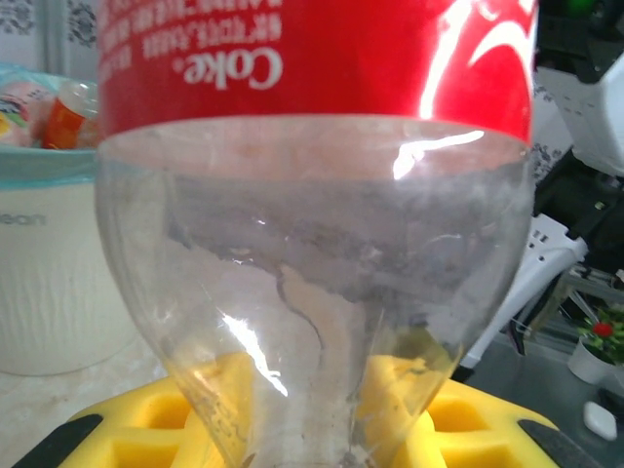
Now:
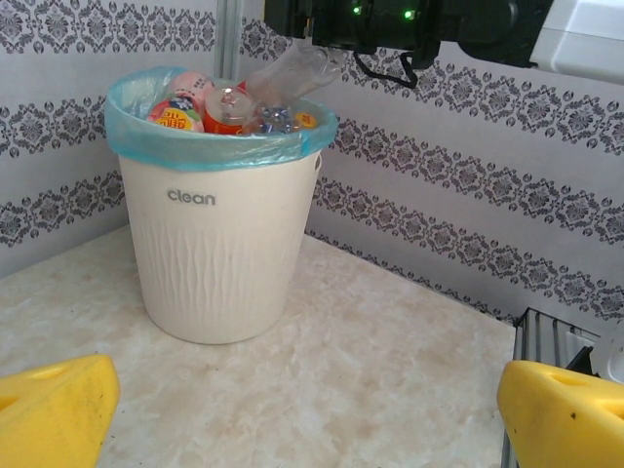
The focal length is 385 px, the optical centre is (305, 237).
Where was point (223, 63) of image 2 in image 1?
[48, 51]
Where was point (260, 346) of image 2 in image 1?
[118, 366]
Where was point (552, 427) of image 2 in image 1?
on the gripper
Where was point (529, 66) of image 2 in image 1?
moved
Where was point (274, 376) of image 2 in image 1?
hidden
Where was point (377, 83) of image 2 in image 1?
hidden
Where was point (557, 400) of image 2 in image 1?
on the gripper
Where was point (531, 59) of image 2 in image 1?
moved
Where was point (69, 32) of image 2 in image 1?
out of view
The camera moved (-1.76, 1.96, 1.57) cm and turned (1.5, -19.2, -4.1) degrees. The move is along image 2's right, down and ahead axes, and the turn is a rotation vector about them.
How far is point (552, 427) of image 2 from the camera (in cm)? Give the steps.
Match in image 1: it moves with the camera, so can't triangulate
Depth ~ 7.6 cm
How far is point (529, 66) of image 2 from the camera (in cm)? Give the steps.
Match in image 1: it moved, so can't triangulate
Depth ~ 30.2 cm
